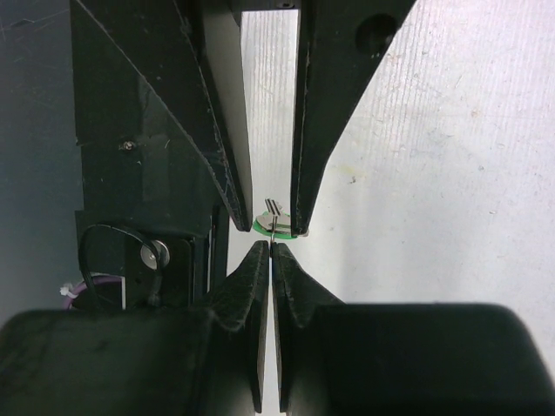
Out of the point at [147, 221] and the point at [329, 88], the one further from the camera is the point at [147, 221].
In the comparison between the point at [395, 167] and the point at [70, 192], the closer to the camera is the point at [395, 167].
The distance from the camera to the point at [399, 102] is 0.274 m.
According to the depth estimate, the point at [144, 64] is 0.072 m from the camera.
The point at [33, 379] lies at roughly 0.029 m from the camera.
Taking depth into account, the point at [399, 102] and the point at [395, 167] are 0.052 m apart.
